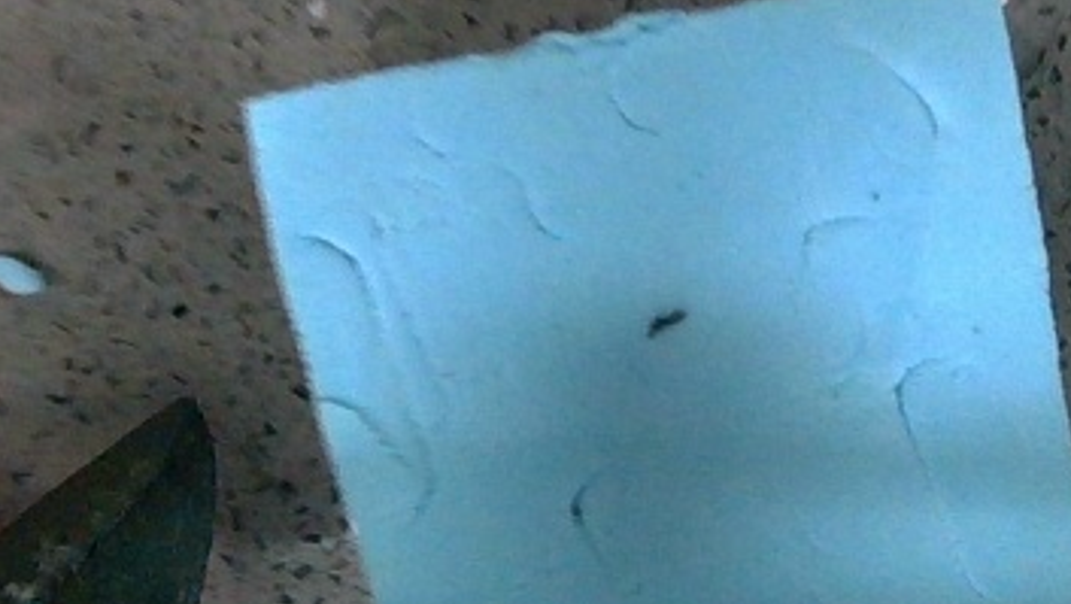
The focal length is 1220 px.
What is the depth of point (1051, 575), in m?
0.095
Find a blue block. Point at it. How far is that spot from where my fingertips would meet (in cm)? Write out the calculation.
Where the fingertips would meet: at (720, 450), depth ≈ 10.2 cm
Blue block: at (678, 377), depth ≈ 9.2 cm
Ahead = object depth − fingertip depth = 9.2 − 10.2 = -1.0 cm
Right of the fingertips ≈ -0.4 cm
Down from the fingertips ≈ -0.7 cm
Straight-line distance = √(ahead² + right² + down²) = √((-1.0)² + (-0.4)² + (-0.7)²) = 1.3 cm
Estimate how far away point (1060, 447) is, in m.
0.095
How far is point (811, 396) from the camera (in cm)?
9.3
